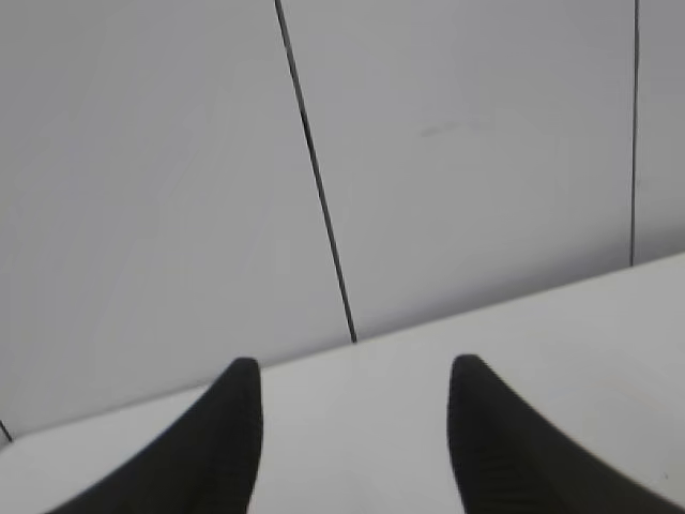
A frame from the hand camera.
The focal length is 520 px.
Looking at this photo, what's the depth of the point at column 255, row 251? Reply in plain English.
In camera coordinates, the point at column 255, row 251 has a depth of 53.5 centimetres.
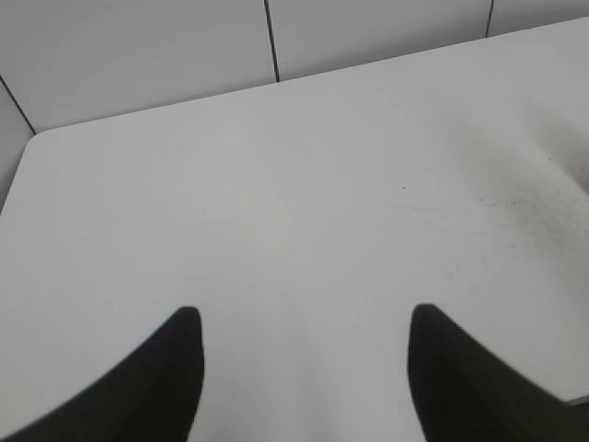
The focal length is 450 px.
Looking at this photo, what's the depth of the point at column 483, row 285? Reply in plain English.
In camera coordinates, the point at column 483, row 285 has a depth of 41.9 centimetres.
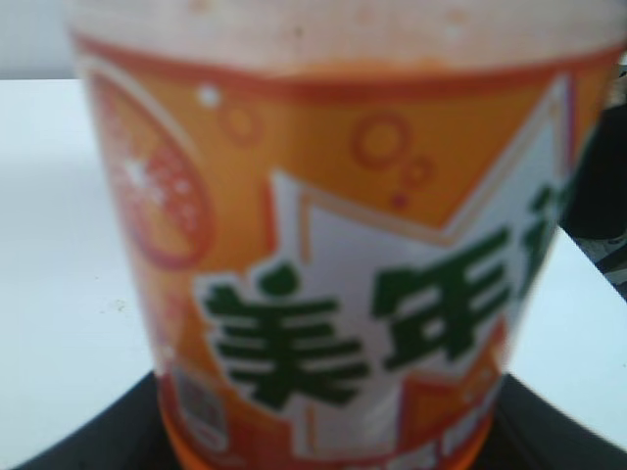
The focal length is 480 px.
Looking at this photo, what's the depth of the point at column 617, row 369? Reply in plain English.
In camera coordinates, the point at column 617, row 369 has a depth of 20.4 centimetres.
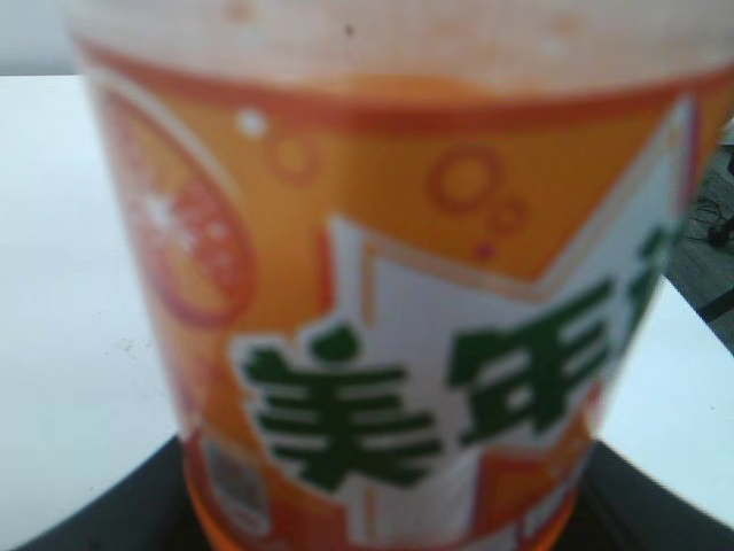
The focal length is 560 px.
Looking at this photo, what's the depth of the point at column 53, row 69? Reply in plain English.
In camera coordinates, the point at column 53, row 69 has a depth of 40.8 centimetres.
